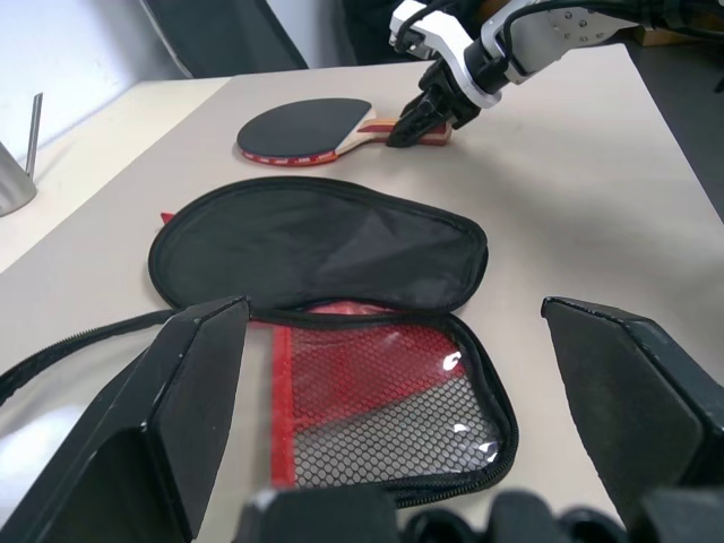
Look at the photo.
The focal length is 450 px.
depth of the spot at <572, 326> - 92 millimeters
the spot at <225, 256> distance to camera - 365 millimeters
estimated depth of the spot at <310, 197> - 412 millimeters
the spot at <448, 170> range from camera - 412 millimeters
farthest of the spot at <704, 224> and the spot at <700, 511> - the spot at <704, 224>
3D distance between the spot at <704, 224> and the spot at <310, 197> - 308 millimeters
est. distance the spot at <225, 256> to the spot at <448, 170> - 213 millimeters
depth to the spot at <445, 368> - 254 millimeters
